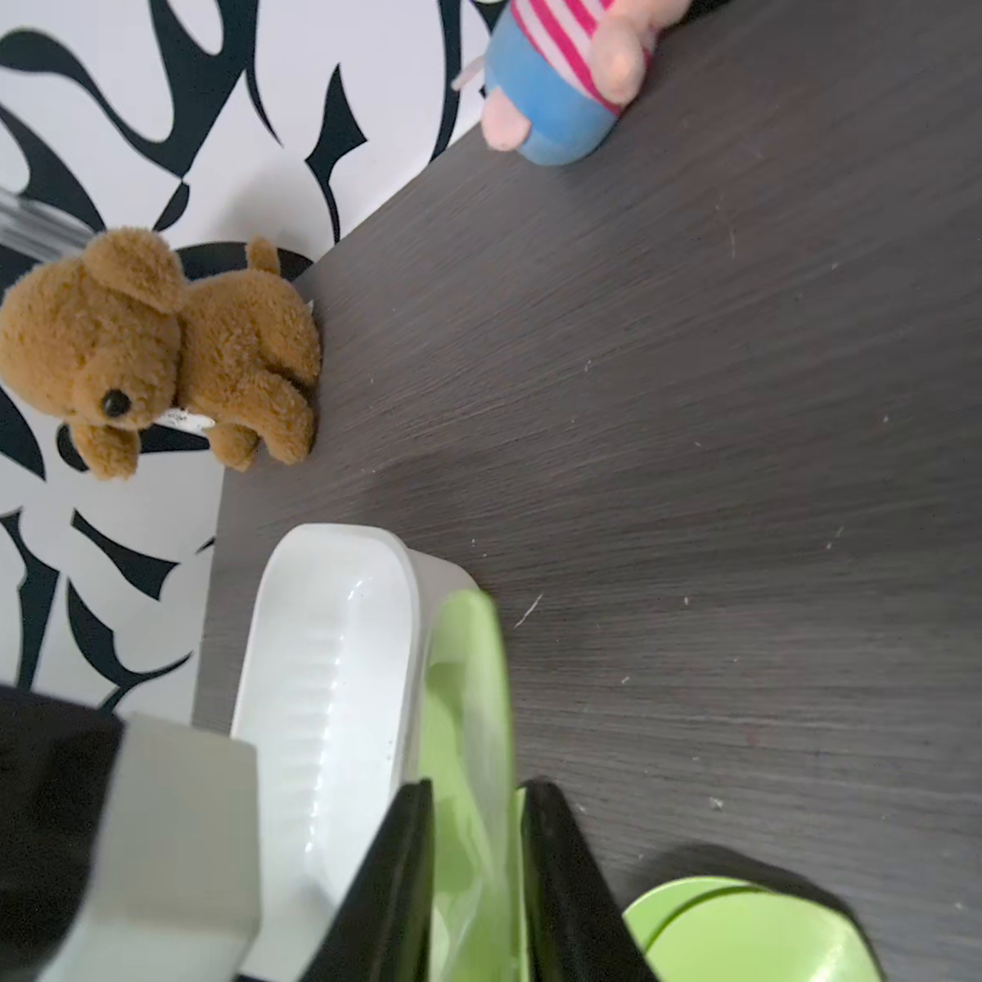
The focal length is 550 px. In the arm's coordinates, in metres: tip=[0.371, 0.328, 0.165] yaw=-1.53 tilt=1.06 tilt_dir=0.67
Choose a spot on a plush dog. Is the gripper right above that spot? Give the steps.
Plush dog: at (121, 342)
Going straight down, the gripper lands at: (491, 809)
Error right in the image ≈ -0.350 m
Error up in the image ≈ 0.234 m
Image right, in the arm's axes = (cos(yaw), sin(yaw)) = (cos(-1.53), sin(-1.53)) = (0.041, -0.999)
Image up, in the arm's axes = (-sin(yaw), cos(yaw)) = (0.999, 0.041)
Move = error right · image right + error up · image up = -0.350 · (0.041, -0.999) + 0.234 · (0.999, 0.041) = (0.219, 0.359) m
Goal = tip + move = (0.371, 0.328) + (0.219, 0.359) = (0.590, 0.687) m
Distance to move = √(0.219² + 0.359²) = 0.421 m
Lined up (within 0.02 m)? 0.421 ≥ 0.02, so no
